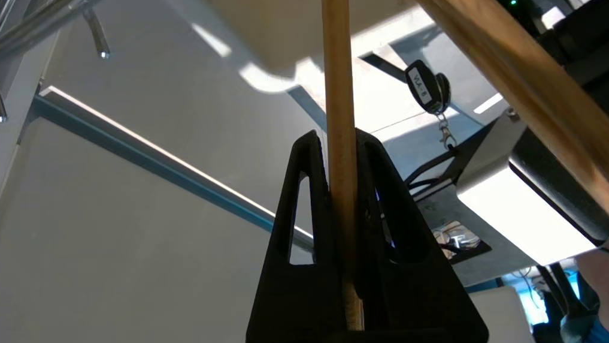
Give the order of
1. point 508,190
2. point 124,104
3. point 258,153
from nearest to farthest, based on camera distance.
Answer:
point 508,190, point 124,104, point 258,153

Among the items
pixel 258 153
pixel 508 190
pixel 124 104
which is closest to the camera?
pixel 508 190

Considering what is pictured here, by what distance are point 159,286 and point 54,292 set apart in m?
0.100

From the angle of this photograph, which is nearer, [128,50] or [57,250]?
[57,250]

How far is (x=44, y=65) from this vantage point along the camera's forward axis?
1.250 ft

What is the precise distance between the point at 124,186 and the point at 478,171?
33.8 cm

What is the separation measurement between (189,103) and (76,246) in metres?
0.267

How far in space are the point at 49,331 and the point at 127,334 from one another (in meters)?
0.066

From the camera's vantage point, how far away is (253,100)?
723mm

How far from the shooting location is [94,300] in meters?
0.329

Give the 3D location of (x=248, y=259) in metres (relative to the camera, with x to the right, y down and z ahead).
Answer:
(-0.076, 0.119, 0.528)

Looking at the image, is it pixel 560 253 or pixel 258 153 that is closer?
pixel 560 253

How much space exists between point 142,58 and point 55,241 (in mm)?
267

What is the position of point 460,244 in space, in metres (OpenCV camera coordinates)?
(0.155, 0.073, 0.388)

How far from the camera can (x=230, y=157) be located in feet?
1.920

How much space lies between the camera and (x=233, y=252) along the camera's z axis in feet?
1.662

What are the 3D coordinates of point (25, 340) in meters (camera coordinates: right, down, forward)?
(-0.198, 0.119, 0.277)

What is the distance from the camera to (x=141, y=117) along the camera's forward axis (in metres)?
0.453

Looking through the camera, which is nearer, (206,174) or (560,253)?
(560,253)

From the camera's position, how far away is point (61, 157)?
0.355m

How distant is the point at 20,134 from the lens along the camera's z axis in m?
0.335

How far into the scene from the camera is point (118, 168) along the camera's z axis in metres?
0.402

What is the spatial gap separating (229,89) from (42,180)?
37.3 centimetres
